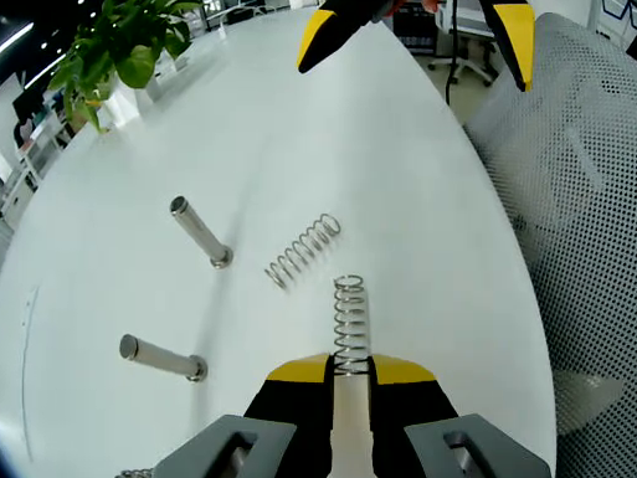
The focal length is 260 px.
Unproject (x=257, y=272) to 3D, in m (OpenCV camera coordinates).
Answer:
(-0.039, 0.021, 0.164)

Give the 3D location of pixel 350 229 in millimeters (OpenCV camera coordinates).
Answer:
(21, -7, 170)

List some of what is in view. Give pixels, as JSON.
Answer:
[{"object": "grey mesh chair", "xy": [633, 239]}]

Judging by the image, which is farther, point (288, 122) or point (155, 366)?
point (288, 122)

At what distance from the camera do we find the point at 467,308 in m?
0.127

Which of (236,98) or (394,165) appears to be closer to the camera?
(394,165)

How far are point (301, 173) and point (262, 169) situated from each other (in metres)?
0.037

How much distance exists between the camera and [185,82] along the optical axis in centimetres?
47.3

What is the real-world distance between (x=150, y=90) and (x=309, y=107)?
450 millimetres

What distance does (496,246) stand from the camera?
0.144m

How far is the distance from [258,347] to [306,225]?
85 millimetres

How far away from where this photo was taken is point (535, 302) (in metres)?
0.119

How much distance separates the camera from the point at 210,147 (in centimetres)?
26.0

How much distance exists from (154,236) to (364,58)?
1.302 feet

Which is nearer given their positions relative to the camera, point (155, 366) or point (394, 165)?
point (155, 366)

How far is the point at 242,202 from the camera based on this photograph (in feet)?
0.657

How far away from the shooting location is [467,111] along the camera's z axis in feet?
4.997

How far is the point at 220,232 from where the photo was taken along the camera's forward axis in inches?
7.37
